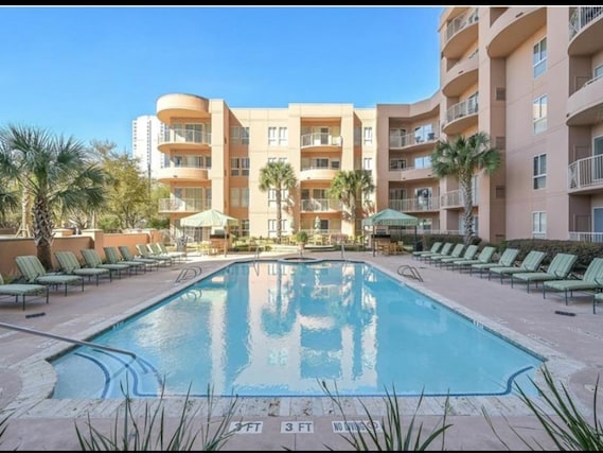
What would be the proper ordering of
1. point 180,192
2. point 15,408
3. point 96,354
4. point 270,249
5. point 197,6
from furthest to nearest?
point 180,192
point 270,249
point 96,354
point 15,408
point 197,6

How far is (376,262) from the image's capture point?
1846 centimetres

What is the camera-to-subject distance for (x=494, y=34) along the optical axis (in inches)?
672

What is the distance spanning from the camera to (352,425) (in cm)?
364

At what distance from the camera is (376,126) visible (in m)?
31.9

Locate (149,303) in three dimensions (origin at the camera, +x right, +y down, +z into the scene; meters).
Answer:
(-3.92, 2.00, 9.15)

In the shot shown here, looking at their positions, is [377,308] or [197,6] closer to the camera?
[197,6]

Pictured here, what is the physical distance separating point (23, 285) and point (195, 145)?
23603mm

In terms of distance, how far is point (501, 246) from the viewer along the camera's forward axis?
52.8 feet

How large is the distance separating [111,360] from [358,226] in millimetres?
26928

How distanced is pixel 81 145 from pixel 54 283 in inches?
177

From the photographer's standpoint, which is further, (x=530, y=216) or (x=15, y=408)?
(x=530, y=216)

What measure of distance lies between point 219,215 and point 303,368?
1644 centimetres

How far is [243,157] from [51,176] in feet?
74.2

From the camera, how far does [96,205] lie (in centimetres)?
1210

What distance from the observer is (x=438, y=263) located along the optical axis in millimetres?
17784

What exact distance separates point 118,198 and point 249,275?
1454 centimetres

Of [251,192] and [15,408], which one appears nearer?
[15,408]

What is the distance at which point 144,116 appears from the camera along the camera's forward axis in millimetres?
77569

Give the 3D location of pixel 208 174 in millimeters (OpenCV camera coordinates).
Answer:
(-8099, -4524, 30716)

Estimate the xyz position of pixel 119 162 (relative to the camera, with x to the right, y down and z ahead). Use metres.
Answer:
(-13.31, -4.65, 25.88)

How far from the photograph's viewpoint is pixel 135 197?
25.8 metres

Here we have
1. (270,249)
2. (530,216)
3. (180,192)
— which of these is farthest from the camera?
(180,192)
